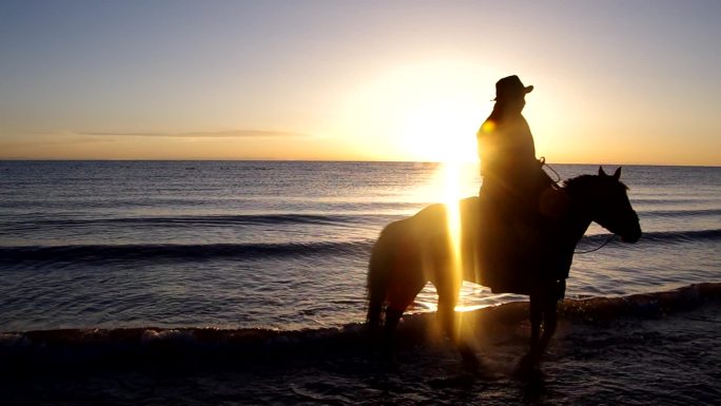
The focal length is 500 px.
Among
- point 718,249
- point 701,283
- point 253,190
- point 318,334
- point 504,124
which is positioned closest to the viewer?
point 504,124

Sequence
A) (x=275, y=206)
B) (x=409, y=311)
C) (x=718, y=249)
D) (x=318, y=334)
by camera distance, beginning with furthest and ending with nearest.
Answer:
(x=275, y=206) > (x=718, y=249) > (x=409, y=311) > (x=318, y=334)

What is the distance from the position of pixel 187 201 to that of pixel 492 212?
3033 centimetres

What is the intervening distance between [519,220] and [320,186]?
52.6m

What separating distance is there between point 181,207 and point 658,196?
3958 cm

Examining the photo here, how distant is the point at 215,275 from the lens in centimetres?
1179

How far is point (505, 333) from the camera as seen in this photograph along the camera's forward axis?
7773 millimetres

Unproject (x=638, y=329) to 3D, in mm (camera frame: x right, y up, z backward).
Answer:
(4461, -2032, -8000)

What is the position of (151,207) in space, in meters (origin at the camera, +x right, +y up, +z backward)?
(-12.37, -0.25, -29.45)

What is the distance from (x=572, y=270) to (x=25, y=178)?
232ft

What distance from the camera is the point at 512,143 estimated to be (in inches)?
223

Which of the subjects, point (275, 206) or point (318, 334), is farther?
point (275, 206)

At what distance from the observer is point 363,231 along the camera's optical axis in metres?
20.7

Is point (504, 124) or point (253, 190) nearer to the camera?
point (504, 124)

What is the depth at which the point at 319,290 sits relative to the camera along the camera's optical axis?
10461 millimetres

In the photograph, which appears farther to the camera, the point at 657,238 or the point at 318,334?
the point at 657,238

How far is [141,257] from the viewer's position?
14141 millimetres

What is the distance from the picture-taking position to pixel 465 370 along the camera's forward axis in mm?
6180

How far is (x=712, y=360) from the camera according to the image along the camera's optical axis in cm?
658

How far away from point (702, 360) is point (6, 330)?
9938mm

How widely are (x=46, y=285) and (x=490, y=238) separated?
9.43 metres

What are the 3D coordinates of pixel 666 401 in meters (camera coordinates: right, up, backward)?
(3.34, -2.16, -5.43)

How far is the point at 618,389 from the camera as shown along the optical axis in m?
5.69
